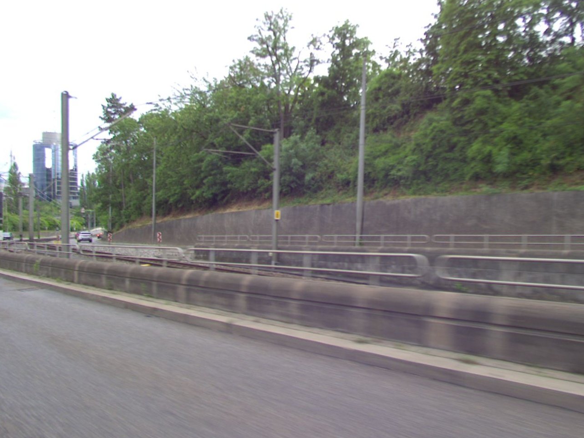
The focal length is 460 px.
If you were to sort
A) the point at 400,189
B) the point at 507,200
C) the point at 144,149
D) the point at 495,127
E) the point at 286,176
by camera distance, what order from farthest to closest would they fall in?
the point at 144,149
the point at 286,176
the point at 400,189
the point at 495,127
the point at 507,200

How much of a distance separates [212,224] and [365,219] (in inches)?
719

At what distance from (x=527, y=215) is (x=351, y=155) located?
15678mm

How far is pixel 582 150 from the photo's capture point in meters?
20.8

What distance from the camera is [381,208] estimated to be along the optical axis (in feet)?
87.1

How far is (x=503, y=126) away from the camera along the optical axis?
23.2 m

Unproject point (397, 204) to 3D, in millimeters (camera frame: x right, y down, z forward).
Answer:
(6071, -811, 25725)

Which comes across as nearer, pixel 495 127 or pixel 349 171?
pixel 495 127

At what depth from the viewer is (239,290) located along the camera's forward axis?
7.34 metres

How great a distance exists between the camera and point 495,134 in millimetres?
23844

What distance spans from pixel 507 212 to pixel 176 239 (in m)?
34.3

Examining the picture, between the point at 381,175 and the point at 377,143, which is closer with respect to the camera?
the point at 381,175

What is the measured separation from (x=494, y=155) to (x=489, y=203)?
10.1ft

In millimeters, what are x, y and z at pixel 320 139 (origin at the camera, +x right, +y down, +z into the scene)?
(2460, -6456, 38160)

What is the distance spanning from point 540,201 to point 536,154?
10.9 feet

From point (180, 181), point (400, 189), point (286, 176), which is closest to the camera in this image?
point (400, 189)

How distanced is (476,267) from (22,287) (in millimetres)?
13604

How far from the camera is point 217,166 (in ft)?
137

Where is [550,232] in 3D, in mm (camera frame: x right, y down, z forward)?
(11527, 579, 19600)

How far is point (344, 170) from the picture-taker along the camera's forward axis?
32115 millimetres

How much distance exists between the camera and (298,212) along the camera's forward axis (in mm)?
32105

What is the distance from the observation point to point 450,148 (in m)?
25.9

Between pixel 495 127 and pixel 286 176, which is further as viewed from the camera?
pixel 286 176
